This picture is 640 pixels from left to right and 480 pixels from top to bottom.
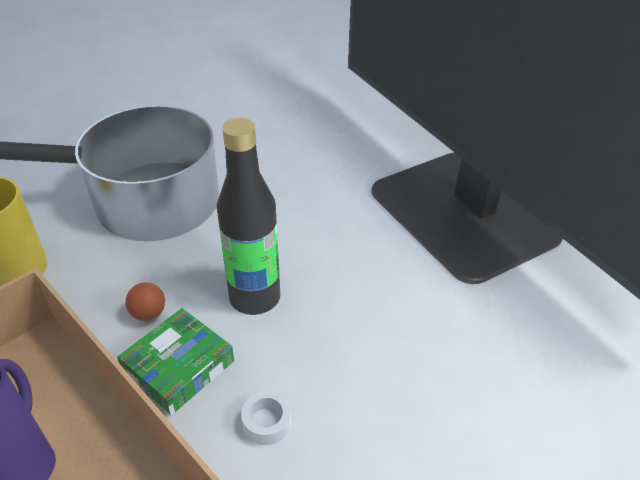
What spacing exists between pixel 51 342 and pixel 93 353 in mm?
85

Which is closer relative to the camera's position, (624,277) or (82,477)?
(82,477)

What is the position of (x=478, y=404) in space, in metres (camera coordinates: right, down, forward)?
(0.159, 0.165, 0.634)

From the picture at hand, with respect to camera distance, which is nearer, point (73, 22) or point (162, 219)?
point (162, 219)

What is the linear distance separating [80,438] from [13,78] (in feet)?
2.44

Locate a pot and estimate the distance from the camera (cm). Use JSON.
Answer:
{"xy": [141, 158], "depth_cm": 90.2}

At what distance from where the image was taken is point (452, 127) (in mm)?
792

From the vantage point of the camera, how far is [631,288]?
24.89 inches

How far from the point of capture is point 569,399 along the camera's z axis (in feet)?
2.10

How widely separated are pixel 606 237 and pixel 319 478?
36.8cm

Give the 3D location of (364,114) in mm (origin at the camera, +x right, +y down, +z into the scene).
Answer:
(72, -202, 1020)

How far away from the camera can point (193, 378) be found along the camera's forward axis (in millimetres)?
622

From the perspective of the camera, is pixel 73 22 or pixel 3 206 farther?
pixel 73 22

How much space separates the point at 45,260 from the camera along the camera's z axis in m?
0.77

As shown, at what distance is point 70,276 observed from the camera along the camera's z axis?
0.76 m

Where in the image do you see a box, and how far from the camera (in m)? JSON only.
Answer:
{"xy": [176, 360], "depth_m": 0.636}

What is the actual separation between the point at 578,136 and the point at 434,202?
0.25 metres

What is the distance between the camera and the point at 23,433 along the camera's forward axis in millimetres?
484

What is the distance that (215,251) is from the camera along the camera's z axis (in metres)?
0.79
